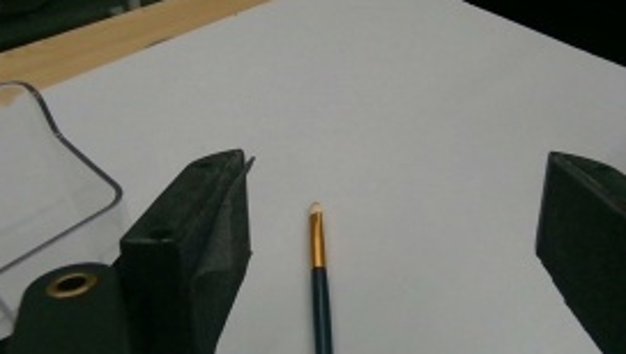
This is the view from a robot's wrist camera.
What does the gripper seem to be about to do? Pick up the brush
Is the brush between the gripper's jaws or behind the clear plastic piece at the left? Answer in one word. Between
depth from camera for the paintbrush at pixel x=321, y=311
Give it in centimeters. Approx. 22.7cm.
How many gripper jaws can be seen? Two gripper jaws can be seen.
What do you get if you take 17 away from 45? Twenty-eight
